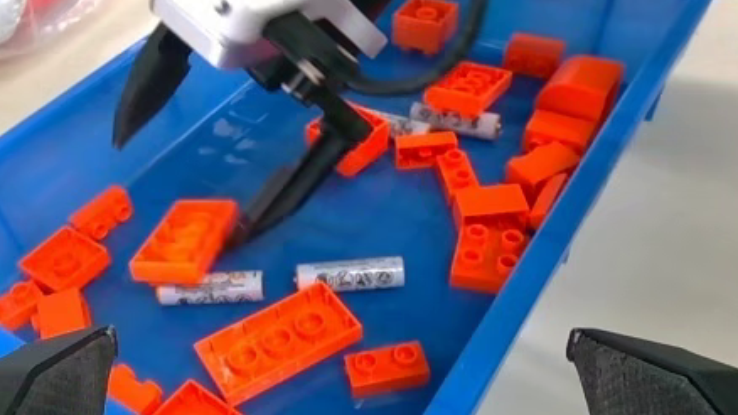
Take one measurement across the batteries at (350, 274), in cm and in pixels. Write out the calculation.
Actual size: about 4.5 cm
Edges: (295, 279), (404, 271)
Apparent size = sqrt((404 - 295)^2 + (279 - 271)^2) = 109 px
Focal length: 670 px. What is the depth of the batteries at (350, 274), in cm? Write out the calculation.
Depth = focal length * actual size / apparent size = 670 * 4.5 / 109 = 27.7 cm
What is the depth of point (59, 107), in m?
0.297
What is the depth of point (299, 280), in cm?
27.8
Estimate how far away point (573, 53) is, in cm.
37.4
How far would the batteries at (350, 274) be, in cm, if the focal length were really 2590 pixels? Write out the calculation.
Depth = focal length * actual size / apparent size = 2590 * 4.5 / 109 = 106.9 cm
